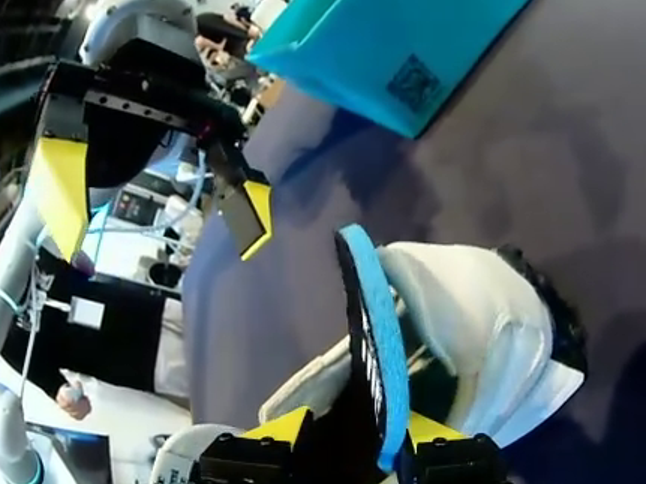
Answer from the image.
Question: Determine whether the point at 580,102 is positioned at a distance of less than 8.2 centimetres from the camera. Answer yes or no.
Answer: no

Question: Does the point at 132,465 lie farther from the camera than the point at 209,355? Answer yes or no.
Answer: yes

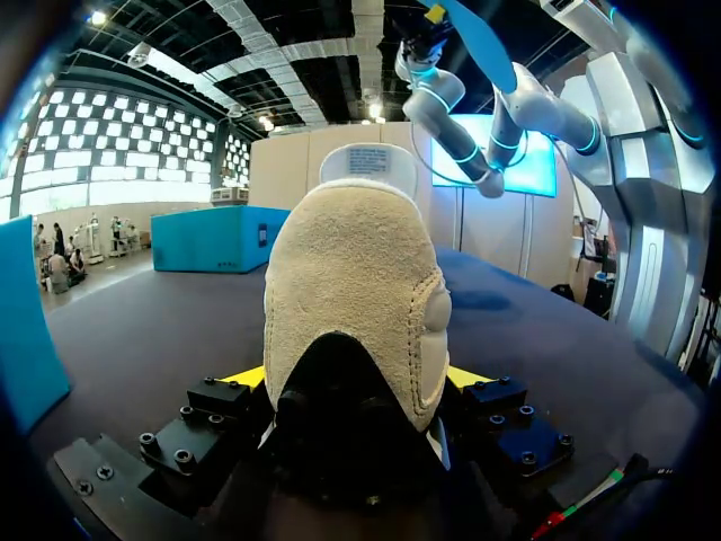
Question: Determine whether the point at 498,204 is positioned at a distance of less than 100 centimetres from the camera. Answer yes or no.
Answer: no

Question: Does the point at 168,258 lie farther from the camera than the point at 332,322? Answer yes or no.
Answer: yes

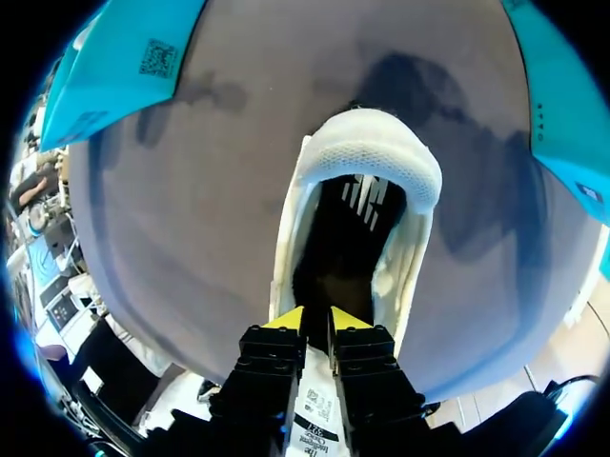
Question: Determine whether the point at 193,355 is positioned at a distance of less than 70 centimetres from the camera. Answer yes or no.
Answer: yes

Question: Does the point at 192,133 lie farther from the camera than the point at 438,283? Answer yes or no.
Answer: no

